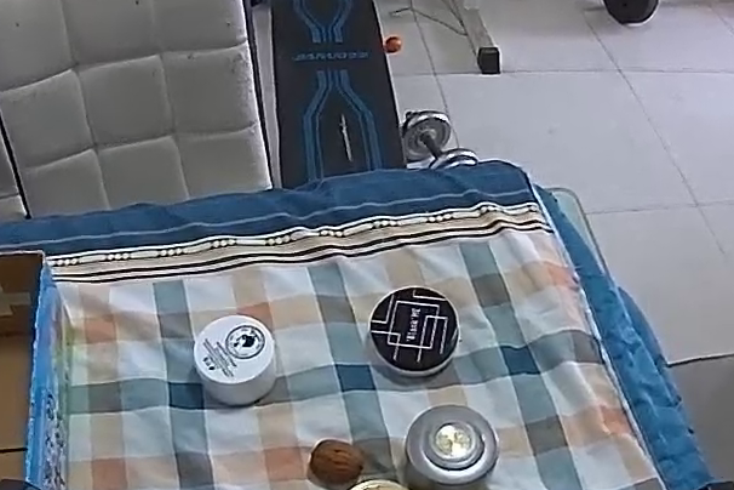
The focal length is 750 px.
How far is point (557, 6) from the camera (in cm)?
243.1
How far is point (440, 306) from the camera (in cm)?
65.7
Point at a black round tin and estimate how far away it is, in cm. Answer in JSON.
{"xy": [412, 335], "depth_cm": 64.4}
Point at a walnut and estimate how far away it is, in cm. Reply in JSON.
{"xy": [337, 462], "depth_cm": 57.9}
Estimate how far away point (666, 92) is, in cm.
215.4
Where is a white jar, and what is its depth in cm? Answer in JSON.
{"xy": [236, 362], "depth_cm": 61.6}
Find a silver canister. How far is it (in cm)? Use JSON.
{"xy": [452, 456], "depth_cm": 54.7}
